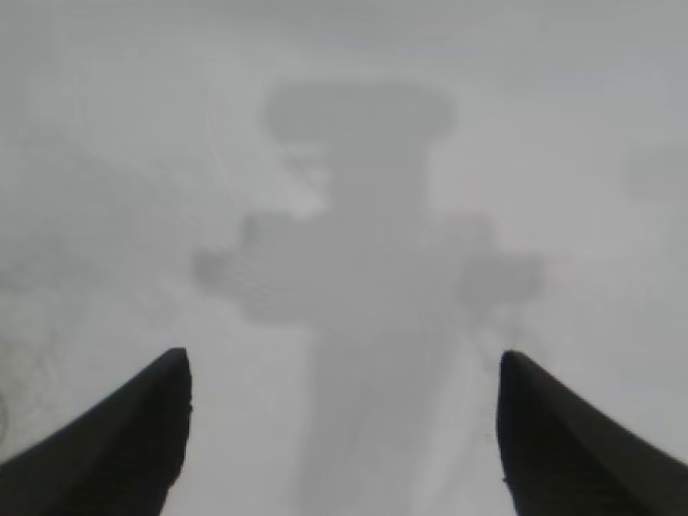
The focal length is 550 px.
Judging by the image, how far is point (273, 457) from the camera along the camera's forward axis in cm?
29.3

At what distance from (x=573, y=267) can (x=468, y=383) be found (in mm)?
81

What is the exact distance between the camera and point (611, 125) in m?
0.28

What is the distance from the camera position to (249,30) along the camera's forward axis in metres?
0.27

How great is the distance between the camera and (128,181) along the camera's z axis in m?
0.28

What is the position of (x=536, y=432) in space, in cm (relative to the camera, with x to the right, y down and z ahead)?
(3.4, 3.4, 10.1)

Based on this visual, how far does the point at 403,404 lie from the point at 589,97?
0.18 meters

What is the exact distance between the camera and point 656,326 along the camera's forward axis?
28.7cm

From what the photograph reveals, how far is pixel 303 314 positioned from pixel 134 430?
195 mm

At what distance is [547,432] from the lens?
0.10 metres

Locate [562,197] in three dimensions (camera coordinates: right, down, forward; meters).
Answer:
(0.109, -0.025, 0.281)

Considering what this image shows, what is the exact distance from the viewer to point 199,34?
0.27 meters

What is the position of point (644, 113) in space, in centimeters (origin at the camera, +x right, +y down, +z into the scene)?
(14.8, -6.6, 27.7)

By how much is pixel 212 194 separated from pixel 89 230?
0.07m

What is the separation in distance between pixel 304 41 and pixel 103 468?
236mm

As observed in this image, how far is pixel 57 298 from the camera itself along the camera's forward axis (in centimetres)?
28.6

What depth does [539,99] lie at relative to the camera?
0.28m
